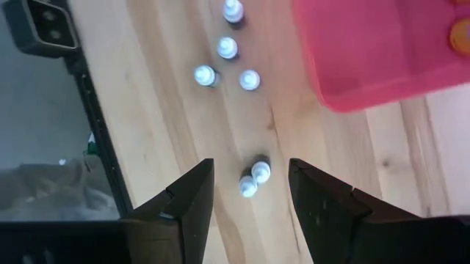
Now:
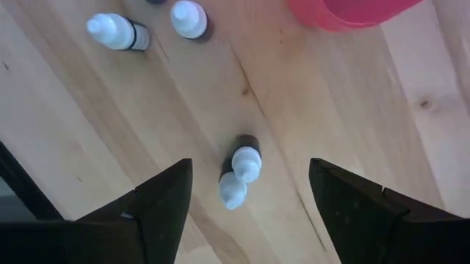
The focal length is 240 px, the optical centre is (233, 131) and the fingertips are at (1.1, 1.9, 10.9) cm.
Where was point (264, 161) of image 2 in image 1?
[271, 174]
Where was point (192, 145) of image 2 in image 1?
[226, 152]
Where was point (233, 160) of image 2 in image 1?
[252, 169]
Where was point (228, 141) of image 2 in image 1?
[251, 156]
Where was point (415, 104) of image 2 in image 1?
[379, 163]
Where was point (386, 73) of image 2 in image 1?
[364, 139]
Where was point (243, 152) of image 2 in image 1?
[260, 164]
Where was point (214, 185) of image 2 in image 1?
[236, 182]
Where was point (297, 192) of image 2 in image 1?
[288, 203]
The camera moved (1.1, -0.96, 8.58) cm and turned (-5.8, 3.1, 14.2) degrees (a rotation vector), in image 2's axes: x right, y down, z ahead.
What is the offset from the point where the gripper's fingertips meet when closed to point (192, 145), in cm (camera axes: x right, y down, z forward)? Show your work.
Match in image 1: (226, 152)
Lens distortion: small
With the camera's turn undone = (226, 152) rotated by (5.8, -3.1, -14.2) degrees = (216, 131)
Parallax in x = 216 - 192 = 24 px
Pixels from centre = 216 - 233 = -17 px
Depth = (focal length × move right - pixels from centre × move ahead) / parallax = (240 × 1.1 - (-17) × 8.58) / 24 = (264 - (-145.86)) / 24 = 409.86 / 24 = 17.1 cm
Right of the camera = (x - centre x) × depth / focal length = (192 - 233) × 17.1 / 240 = -2.9 cm
Down from the camera = (y - centre y) × depth / focal length = (145 - 131) × 17.1 / 240 = 1.0 cm
From the fingertips = (right, down, depth) - fingertips = (-2.9, 1.0, 17.1) - (1.1, 1.9, 10.9) = (-4.0, -0.9, 6.2) cm
If I closed now, would that point be between the fingertips? no
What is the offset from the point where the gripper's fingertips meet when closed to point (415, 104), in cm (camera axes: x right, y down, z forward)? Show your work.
Match in image 1: (379, 163)
Lens distortion: small
With the camera's turn undone = (379, 163) rotated by (5.8, -3.1, -14.2) degrees = (362, 104)
Parallax in x = 362 - 415 = -53 px
Pixels from centre = 362 - 233 = 129 px
Depth = (focal length × move right - pixels from centre × move ahead) / parallax = (240 × 1.1 - 129 × 8.58) / (-53) = (264 - 1106.82) / (-53) = -842.82 / (-53) = 15.9 cm
Right of the camera ≈ 12.2 cm
Down from the camera ≈ -1.9 cm
From the fingertips = (right, down, depth) - fingertips = (12.2, -1.9, 15.9) - (1.1, 1.9, 10.9) = (11.1, -3.8, 5.0) cm
If I closed now, would that point be between the fingertips? no
